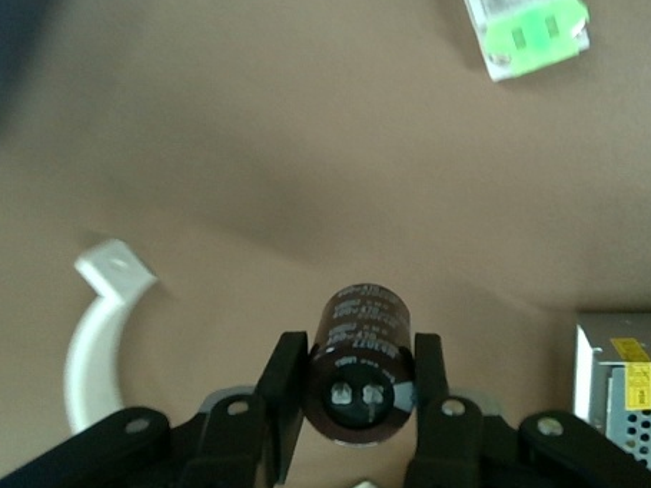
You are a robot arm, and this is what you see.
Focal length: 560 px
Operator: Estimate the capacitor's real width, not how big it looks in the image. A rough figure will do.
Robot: 3 cm
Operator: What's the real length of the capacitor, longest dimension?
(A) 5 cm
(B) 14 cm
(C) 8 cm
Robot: A
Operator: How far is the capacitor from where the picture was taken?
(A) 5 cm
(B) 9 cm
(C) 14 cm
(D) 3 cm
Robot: C
